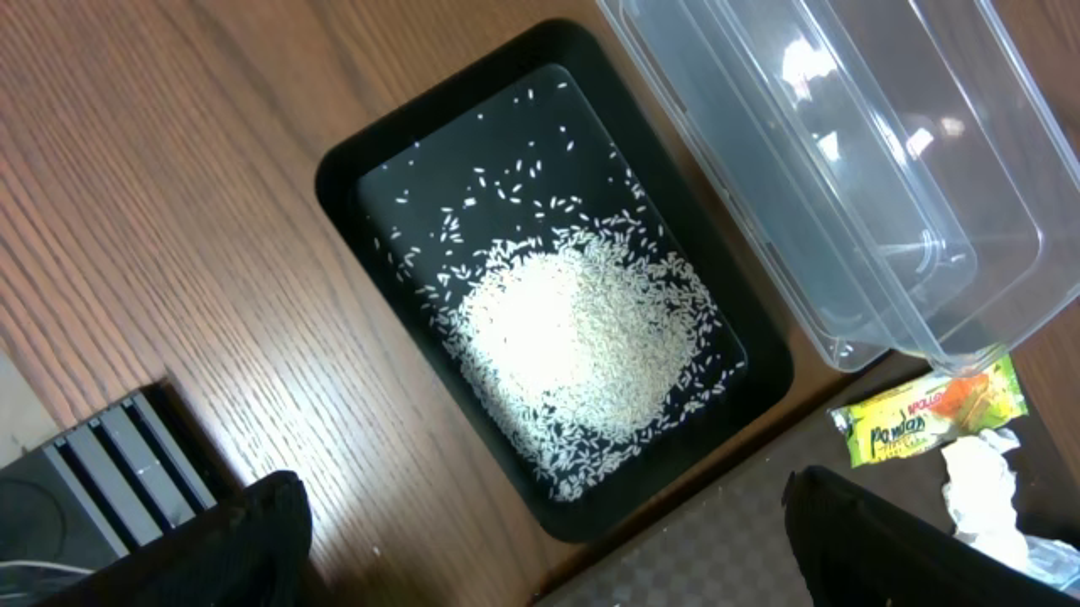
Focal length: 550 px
Prompt: What is the longest dimension of the black tray at [552, 56], in cm?
Response: About 28.8 centimetres.

Prompt: How far off is the black tray at [552, 56] from whoever took this picture, in cm?
Response: About 35.0 centimetres.

Prompt: how wide would u say the black tray at [552, 56] is
In cm, please.
Response: About 19.9 centimetres.

